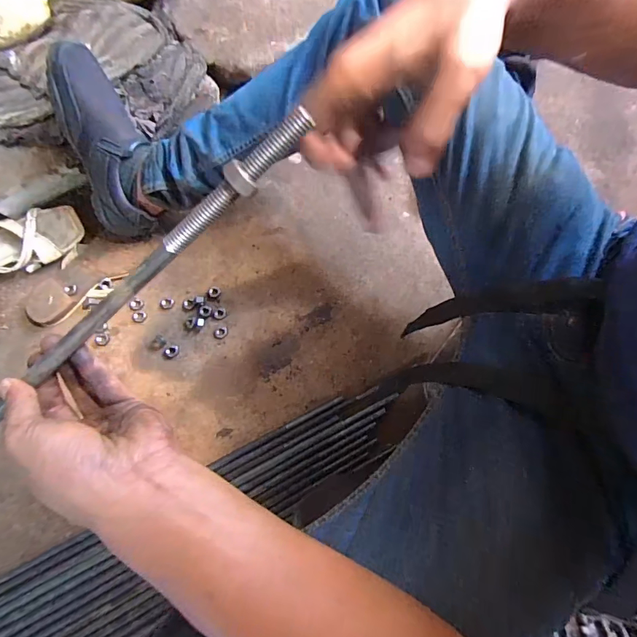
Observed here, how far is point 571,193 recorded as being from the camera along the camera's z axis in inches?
16.09

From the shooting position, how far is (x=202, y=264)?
0.71m

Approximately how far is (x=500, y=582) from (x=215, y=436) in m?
0.45

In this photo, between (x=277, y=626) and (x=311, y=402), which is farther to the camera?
(x=311, y=402)

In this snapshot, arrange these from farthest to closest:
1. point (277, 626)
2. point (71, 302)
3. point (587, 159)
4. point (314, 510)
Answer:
point (587, 159) → point (71, 302) → point (314, 510) → point (277, 626)

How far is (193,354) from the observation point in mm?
683

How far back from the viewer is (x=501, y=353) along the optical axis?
38.1 cm

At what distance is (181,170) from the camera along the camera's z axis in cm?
58.2

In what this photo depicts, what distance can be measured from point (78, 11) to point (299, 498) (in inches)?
33.55

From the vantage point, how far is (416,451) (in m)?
0.36

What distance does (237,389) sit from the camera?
67.6 centimetres

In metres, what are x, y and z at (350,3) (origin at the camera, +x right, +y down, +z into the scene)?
(0.037, -0.358, 0.469)

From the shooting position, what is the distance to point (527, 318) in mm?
376

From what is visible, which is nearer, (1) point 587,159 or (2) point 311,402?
(2) point 311,402

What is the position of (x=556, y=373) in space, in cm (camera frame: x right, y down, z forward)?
(20.4, 4.7, 35.4)

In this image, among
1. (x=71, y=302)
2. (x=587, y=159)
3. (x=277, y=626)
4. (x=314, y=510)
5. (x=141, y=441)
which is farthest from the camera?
(x=587, y=159)

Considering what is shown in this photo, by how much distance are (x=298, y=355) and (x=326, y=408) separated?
9.8 centimetres

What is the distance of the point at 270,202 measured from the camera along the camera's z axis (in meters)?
0.74

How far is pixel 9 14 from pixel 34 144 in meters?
0.20

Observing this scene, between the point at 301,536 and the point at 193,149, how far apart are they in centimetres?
51.4

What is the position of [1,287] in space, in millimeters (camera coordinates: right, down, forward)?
(-527, -52, 688)

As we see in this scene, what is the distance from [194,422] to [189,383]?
0.205ft

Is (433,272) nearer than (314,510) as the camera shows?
No
